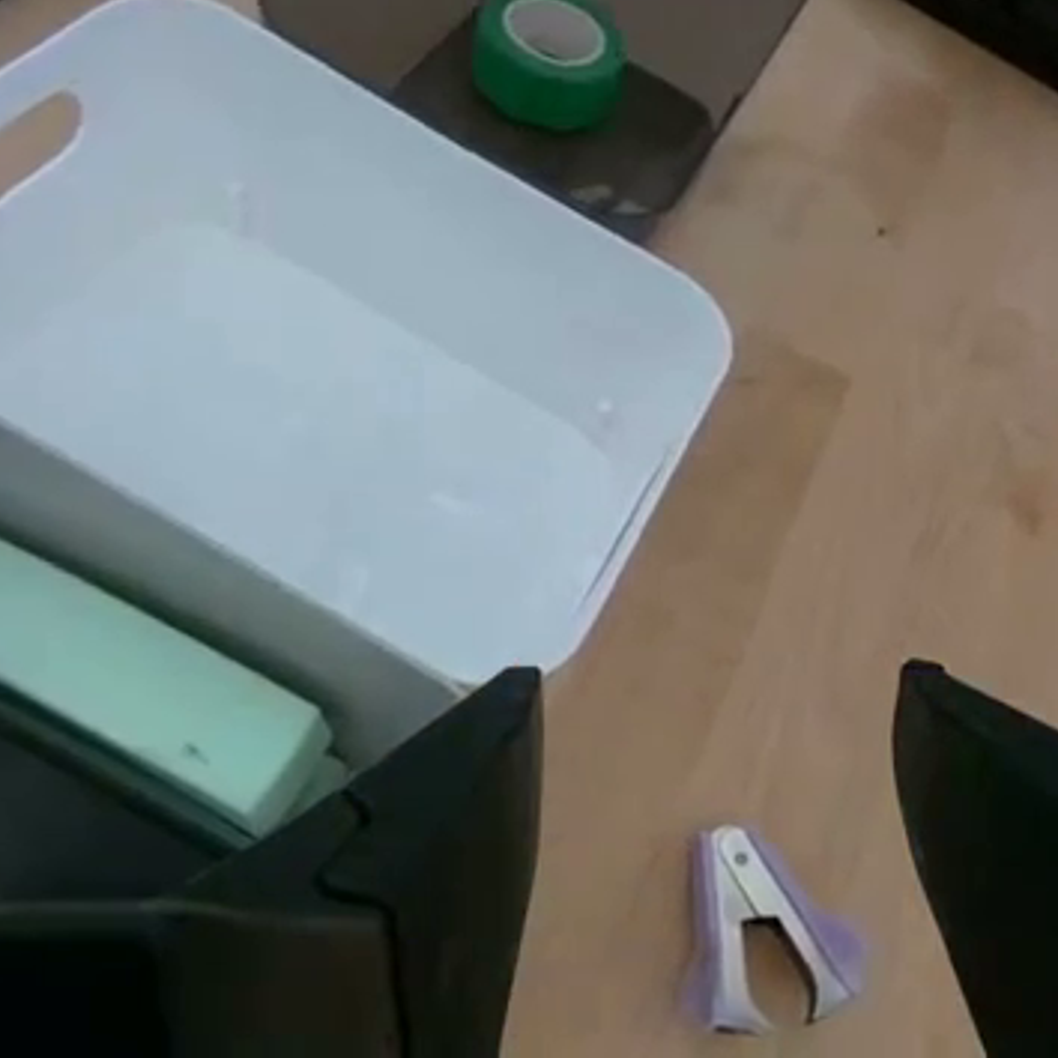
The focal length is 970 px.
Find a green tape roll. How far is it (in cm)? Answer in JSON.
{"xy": [551, 58], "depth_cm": 38.4}
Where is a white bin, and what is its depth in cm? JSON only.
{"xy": [348, 357], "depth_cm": 31.9}
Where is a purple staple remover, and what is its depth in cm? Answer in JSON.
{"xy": [745, 883], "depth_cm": 26.7}
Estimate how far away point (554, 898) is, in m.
0.263
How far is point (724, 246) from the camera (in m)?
0.401
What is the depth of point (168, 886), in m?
0.194
